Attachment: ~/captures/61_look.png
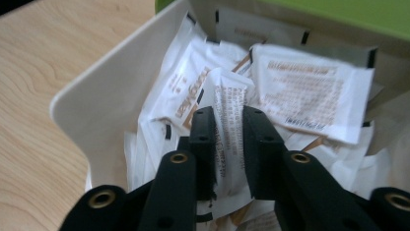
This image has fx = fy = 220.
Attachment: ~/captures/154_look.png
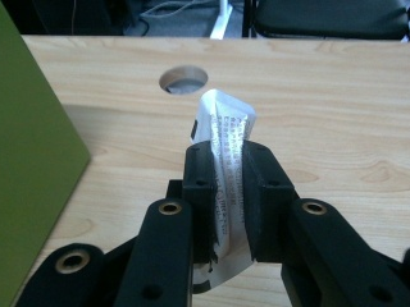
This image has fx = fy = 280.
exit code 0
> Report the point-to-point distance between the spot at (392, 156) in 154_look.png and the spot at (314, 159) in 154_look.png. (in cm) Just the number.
5.6
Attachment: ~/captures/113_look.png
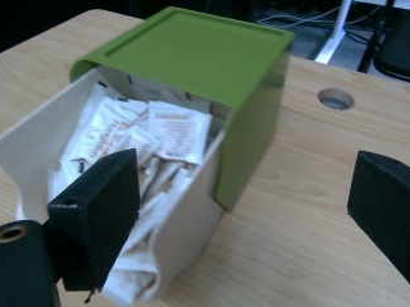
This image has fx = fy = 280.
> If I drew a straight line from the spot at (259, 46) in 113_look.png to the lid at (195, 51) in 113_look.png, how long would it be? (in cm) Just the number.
5.5
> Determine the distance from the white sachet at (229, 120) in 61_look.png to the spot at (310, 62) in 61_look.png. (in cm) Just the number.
6.0
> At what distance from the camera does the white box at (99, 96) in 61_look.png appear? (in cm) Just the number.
10.7
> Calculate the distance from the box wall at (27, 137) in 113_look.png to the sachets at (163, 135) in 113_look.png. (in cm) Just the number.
9.7
